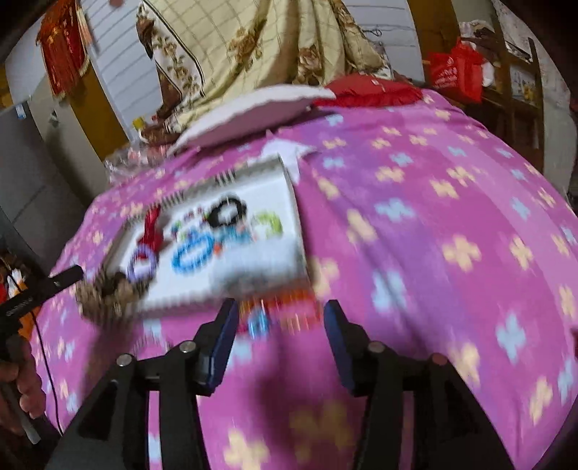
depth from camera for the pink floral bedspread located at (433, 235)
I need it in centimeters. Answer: 18.8 cm
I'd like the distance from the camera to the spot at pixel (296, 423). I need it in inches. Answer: 4.7 in
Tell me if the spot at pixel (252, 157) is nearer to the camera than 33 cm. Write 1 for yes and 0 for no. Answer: 0
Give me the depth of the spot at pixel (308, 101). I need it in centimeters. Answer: 44.0 cm
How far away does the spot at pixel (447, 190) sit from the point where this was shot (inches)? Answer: 8.8 in
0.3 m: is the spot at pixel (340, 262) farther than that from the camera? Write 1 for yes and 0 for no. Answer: 0
